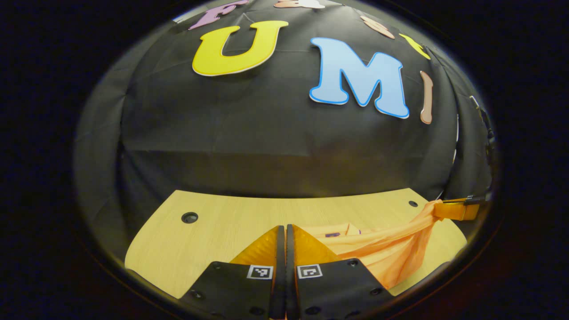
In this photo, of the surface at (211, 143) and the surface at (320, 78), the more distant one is the surface at (211, 143).
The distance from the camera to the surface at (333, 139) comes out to 16.9 inches.
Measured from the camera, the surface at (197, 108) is 14.5 inches away.
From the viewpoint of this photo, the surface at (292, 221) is 15.3 inches away.
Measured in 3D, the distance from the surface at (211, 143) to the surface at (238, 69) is 11.5 inches.
